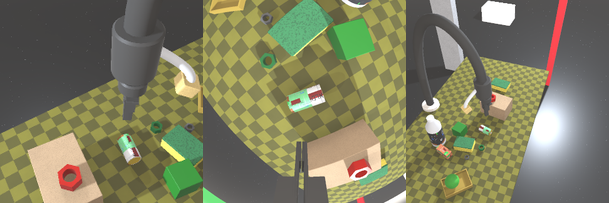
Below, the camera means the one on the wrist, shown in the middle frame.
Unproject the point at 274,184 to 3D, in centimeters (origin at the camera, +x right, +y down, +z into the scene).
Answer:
(-44.4, 128.8, 150.1)

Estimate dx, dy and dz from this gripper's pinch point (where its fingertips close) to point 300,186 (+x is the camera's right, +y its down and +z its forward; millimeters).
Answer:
(-6, 260, 242)

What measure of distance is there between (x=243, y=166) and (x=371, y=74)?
1779 millimetres

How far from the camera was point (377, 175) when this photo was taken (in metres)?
0.29

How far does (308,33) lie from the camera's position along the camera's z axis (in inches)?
6.11

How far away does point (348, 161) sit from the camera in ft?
0.61

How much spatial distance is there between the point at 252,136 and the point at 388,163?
0.45 meters

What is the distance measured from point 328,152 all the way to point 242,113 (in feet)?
0.66

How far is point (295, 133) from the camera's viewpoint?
26.0 centimetres

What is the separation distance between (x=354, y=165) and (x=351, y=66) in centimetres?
17.7

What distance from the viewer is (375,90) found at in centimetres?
22.1

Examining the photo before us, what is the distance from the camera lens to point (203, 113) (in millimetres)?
1049

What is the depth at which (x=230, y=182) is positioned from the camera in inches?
64.22

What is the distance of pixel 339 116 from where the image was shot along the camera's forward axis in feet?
0.80

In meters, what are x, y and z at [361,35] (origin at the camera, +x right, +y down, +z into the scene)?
(0.081, -0.092, 0.138)

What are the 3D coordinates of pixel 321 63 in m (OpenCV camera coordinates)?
(0.030, -0.067, 0.204)

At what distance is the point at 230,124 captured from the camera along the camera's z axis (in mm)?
257

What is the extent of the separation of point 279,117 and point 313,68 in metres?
0.12

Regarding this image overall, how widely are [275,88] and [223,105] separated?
138 millimetres
